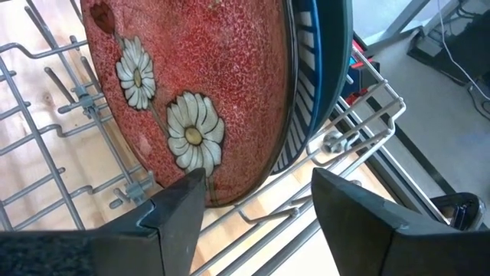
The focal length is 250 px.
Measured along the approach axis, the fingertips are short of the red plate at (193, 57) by 7 cm.
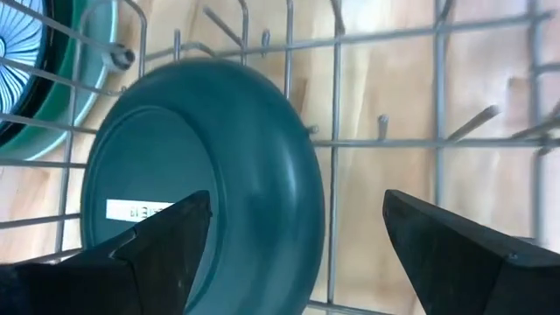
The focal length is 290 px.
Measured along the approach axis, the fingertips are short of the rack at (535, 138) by 7 cm.
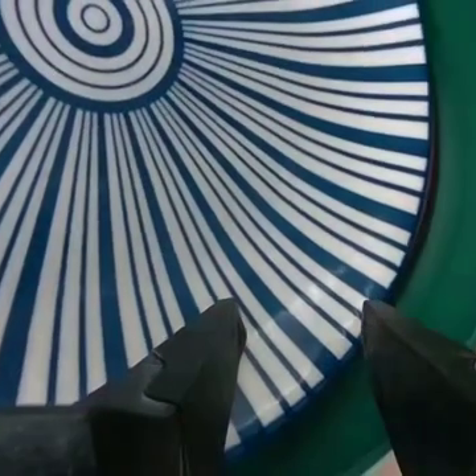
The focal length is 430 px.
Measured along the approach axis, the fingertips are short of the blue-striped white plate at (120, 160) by 3 cm.
